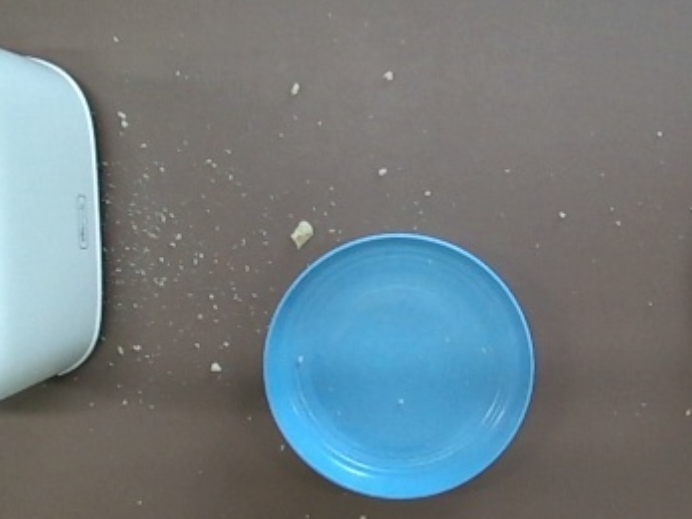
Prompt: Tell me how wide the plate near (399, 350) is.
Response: 7.8 in

